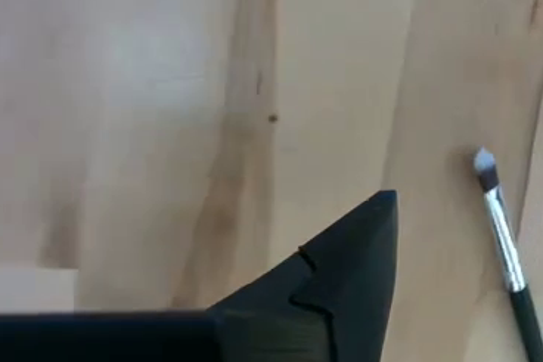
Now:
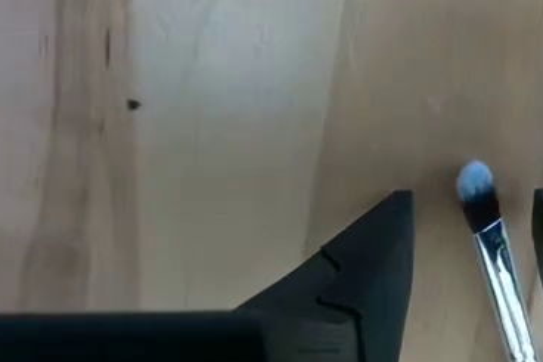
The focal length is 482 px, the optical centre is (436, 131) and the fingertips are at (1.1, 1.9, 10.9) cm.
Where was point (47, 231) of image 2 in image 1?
[215, 203]
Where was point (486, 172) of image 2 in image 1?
[490, 156]
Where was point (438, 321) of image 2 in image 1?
[462, 255]
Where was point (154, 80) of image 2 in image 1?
[287, 103]
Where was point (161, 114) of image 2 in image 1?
[290, 125]
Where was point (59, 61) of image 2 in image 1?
[229, 93]
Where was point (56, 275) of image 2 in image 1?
[215, 235]
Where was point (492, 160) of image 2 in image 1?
[492, 146]
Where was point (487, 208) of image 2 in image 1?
[491, 176]
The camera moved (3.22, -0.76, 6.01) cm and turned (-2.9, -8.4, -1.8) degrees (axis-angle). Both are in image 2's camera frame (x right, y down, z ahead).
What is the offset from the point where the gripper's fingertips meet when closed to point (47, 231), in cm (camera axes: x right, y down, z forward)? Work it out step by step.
Same point in image 1: (215, 203)
Lens distortion: small
With the camera's turn undone = (215, 203) rotated by (2.9, 8.4, 1.8) degrees = (295, 170)
Shift in x = 295 - 47 = 248 px
Pixels from centre = 295 - 436 = -141 px
Depth = (focal length * move right - pixels from centre * move ahead) / shift = (482 * 3.22 - (-141) * 6.01) / 248 = (1552.04 - (-847.41)) / 248 = 2399.45 / 248 = 9.7 cm
Right of the camera = (x - centre x) * depth / focal length = (47 - 436) * 9.7 / 482 = -7.8 cm
Down from the camera = (y - centre y) * depth / focal length = (231 - 131) * 9.7 / 482 = 2.0 cm
Offset = (right, down, depth) - fingertips = (-7.8, 2.0, 9.7) - (1.1, 1.9, 10.9) = (-8.9, 0.1, -1.2) cm
Between the fingers? no
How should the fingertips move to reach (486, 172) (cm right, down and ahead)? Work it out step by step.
Same point in image 1: (490, 156)
Lens distortion: small
With the camera's turn undone = (490, 156) rotated by (2.9, 8.4, 1.8) degrees = (563, 135)
Shift in x = 563 - 486 = 77 px
Pixels from centre = 563 - 436 = 127 px
Depth = (focal length * move right - pixels from centre * move ahead) / shift = (482 * 3.22 - 127 * 6.01) / 77 = (1552.04 - 763.27) / 77 = 788.77 / 77 = 10.2 cm
Right of the camera = (x - centre x) * depth / focal length = (486 - 436) * 10.2 / 482 = 1.1 cm
Down from the camera = (y - centre y) * depth / focal length = (172 - 131) * 10.2 / 482 = 0.9 cm
Offset = (right, down, depth) - fingertips = (1.1, 0.9, 10.2) - (1.1, 1.9, 10.9) = (0.0, -1.0, -0.7) cm
Between the fingers? maybe
